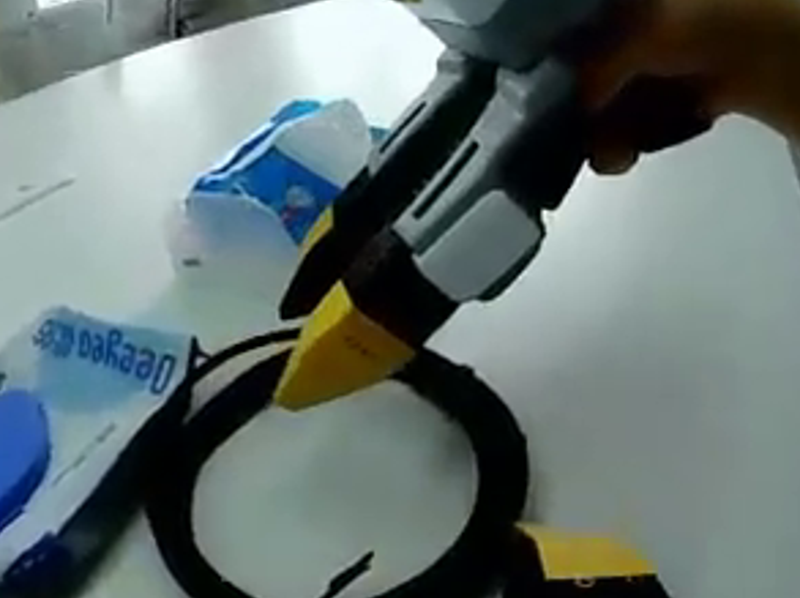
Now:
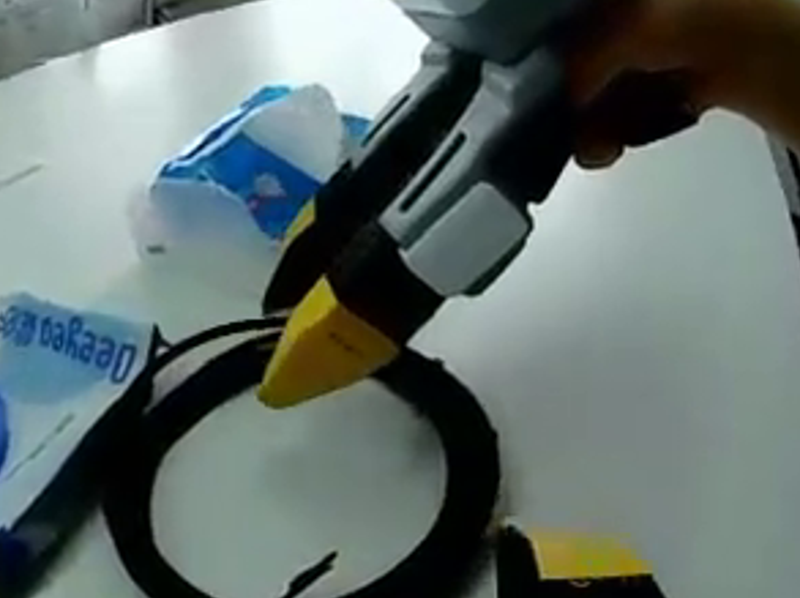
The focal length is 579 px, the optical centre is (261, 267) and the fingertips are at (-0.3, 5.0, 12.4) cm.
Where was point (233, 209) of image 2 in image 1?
[267, 221]
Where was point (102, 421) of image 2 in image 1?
[143, 431]
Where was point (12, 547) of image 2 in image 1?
[56, 552]
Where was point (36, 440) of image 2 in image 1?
[78, 450]
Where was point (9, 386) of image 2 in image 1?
[50, 397]
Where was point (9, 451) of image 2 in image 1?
[52, 461]
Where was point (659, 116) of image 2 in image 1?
[674, 121]
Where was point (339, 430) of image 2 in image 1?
[368, 433]
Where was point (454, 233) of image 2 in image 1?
[467, 239]
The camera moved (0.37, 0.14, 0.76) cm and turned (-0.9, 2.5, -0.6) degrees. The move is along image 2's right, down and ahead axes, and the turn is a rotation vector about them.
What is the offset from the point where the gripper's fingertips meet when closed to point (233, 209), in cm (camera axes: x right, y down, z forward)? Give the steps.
Match in image 1: (267, 221)
Lens distortion: small
With the camera's turn undone = (267, 221) rotated by (0.9, -2.5, 0.6) degrees = (242, 212)
Parallax in x = 242 - 233 = 9 px, too small to triangulate
Estimated depth ≈ 25.9 cm
Right of the camera = (x - centre x) * depth / focal length = (233 - 261) * 25.9 / 579 = -1.3 cm
Down from the camera = (y - centre y) * depth / focal length = (209 - 267) * 25.9 / 579 = -2.6 cm
From the fingertips = (right, down, depth) - fingertips = (-1.3, -2.6, 25.9) - (-0.3, 5.0, 12.4) = (-1.0, -7.6, 13.5) cm
Would the fingertips close on that exact spot? no
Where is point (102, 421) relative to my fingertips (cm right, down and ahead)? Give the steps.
Match in image 1: (143, 431)
Lens distortion: too large to triangulate
Estimated depth ≈ 18.9 cm
Right of the camera ≈ -5.5 cm
Down from the camera ≈ 5.3 cm
From the fingertips = (right, down, depth) - fingertips = (-5.5, 5.3, 18.9) - (-0.3, 5.0, 12.4) = (-5.2, 0.3, 6.5) cm
Would the fingertips close on that exact spot? no
